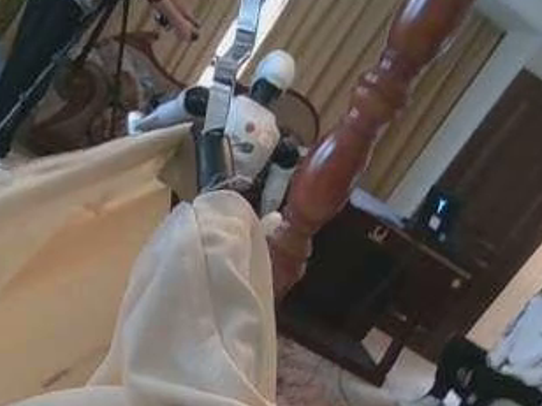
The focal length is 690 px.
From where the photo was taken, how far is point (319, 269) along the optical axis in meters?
3.74

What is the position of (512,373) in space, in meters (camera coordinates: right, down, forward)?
(1.254, 0.898, 3.675)

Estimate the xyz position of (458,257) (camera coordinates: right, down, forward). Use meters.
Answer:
(0.980, 0.299, 3.778)

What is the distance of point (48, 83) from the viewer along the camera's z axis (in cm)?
316.0

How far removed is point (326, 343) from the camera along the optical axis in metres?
3.71

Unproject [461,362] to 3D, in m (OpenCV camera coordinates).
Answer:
(1.018, 0.867, 3.765)

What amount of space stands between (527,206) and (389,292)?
1736 mm

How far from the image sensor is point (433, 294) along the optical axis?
379.2 cm

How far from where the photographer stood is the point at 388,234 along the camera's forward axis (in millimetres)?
3579

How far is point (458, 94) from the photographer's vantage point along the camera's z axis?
534.1 cm

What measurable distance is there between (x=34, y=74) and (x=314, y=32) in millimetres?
2686

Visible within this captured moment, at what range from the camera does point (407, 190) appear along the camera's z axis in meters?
5.25

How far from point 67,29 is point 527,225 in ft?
11.45

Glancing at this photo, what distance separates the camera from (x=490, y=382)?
3570mm

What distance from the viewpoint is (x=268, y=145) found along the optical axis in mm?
2768

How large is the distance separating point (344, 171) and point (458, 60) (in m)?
4.61
